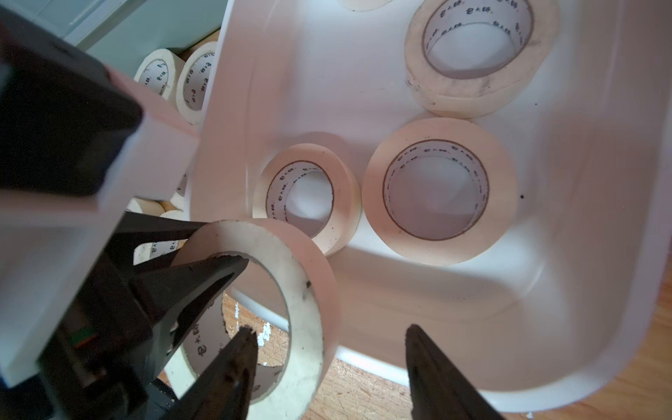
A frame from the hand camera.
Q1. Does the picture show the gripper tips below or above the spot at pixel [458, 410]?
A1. In the picture, the gripper tips are above the spot at pixel [458, 410].

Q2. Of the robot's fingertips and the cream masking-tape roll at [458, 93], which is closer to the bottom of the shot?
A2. The robot's fingertips are closer to the bottom edge than the cream masking-tape roll at [458, 93].

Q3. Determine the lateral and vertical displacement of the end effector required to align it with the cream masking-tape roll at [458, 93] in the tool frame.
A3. Shift 100 mm to the right and 79 mm up.

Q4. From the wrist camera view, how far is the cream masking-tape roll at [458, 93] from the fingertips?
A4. Around 189 mm, I'd say.

